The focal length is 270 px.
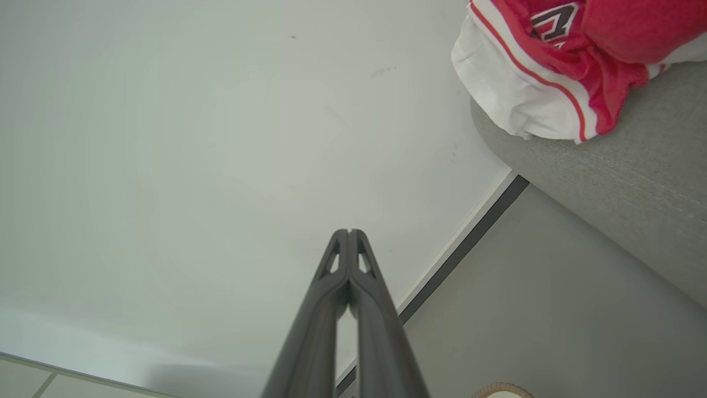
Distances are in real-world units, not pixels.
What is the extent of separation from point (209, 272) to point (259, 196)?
11.00 inches

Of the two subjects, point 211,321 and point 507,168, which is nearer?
point 507,168

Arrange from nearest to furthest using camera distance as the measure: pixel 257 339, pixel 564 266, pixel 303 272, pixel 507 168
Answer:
1. pixel 564 266
2. pixel 507 168
3. pixel 303 272
4. pixel 257 339

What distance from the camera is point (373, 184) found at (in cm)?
60.5

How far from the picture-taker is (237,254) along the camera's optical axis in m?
0.69

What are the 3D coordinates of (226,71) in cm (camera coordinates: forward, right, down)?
(47.6, -22.5, -26.6)

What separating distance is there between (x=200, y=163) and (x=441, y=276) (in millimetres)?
654

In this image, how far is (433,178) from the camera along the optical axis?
604 mm

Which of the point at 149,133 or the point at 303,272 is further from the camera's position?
the point at 303,272

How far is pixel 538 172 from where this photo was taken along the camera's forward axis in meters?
0.28

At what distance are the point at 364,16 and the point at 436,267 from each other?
58.4 centimetres

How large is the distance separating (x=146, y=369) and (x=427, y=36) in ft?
4.28

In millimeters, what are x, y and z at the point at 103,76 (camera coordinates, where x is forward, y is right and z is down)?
(464, -447, -259)

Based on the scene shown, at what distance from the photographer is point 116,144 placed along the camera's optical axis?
0.53 m

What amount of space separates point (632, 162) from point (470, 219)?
506 mm

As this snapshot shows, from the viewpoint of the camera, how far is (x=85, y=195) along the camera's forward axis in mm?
579

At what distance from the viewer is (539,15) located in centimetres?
18.5

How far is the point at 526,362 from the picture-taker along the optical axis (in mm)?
490

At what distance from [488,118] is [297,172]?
0.38 meters

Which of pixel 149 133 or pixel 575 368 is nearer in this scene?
pixel 575 368

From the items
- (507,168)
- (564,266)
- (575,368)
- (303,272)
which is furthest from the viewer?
(303,272)

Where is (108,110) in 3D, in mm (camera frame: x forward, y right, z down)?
(494, -461, -209)

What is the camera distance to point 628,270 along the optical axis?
397 mm
